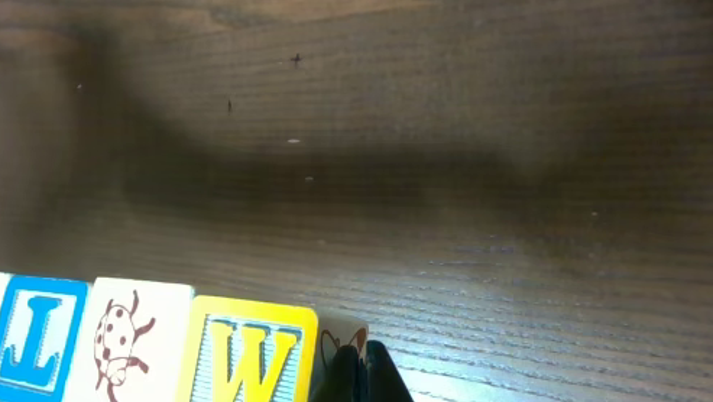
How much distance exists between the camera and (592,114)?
0.16 meters

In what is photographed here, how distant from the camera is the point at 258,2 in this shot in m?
0.21

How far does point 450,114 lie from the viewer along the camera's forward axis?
17.6 cm

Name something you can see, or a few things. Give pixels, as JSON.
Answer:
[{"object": "ladybird cube", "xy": [120, 344]}]

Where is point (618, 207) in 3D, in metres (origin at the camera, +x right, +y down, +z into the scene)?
(0.085, 0.002, 0.153)

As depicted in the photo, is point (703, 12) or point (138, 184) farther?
point (138, 184)

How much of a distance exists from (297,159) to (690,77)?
0.14 m

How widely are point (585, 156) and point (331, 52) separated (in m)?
0.10

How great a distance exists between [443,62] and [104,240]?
0.18 meters

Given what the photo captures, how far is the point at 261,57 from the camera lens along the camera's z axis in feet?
0.68

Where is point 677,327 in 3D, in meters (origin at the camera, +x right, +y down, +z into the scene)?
(0.099, 0.039, 0.145)

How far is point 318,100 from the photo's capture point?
19.6 cm

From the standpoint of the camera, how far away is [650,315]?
0.15 m

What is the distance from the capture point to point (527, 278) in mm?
162

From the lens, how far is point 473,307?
6.59 inches

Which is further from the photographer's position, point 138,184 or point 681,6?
point 138,184

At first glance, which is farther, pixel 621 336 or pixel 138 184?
pixel 138 184

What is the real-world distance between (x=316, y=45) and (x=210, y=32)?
0.188ft
